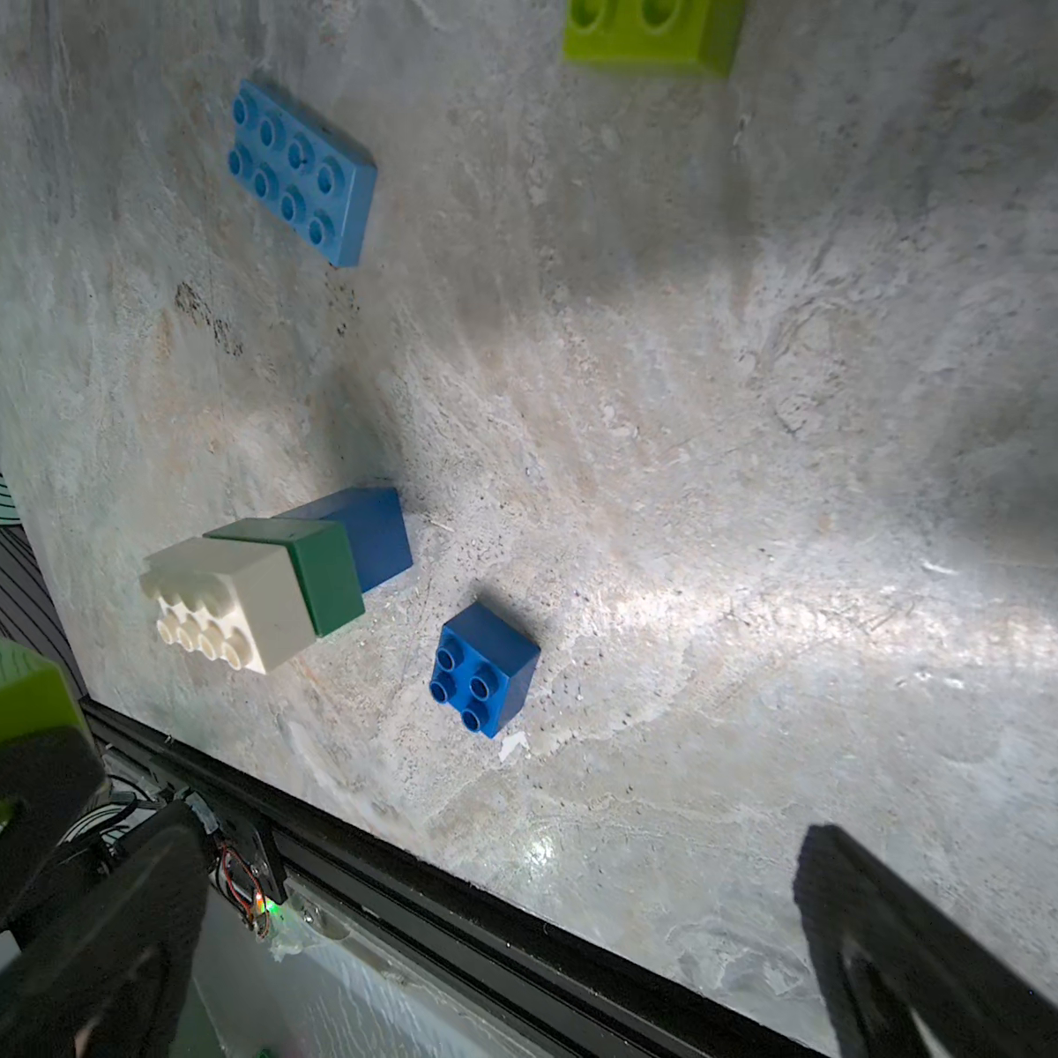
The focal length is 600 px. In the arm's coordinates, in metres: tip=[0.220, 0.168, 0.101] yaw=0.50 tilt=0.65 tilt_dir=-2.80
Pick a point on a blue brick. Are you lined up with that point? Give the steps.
Blue brick: at (295, 163)
Going straight down, the gripper lands at: (708, 606)
Gap right in the image ≈ -0.148 m
Gap up in the image ≈ 0.115 m
Image right, in the arm's axes = (cos(yaw), sin(yaw)) = (cos(0.50), sin(0.50)) = (0.878, 0.479)
Image up, in the arm's axes = (-sin(yaw), cos(yaw)) = (-0.479, 0.878)
Move = gap right × image right + gap up × image up = -0.148 × (0.878, 0.479) + 0.115 × (-0.479, 0.878) = (-0.185, 0.030) m
Goal = tip + move = (0.220, 0.168) + (-0.185, 0.030) = (0.035, 0.198) m
Distance to move = √((-0.185)² + 0.030²) = 0.187 m
Lined up (within 0.02 m)? 0.187 ≥ 0.02, so no
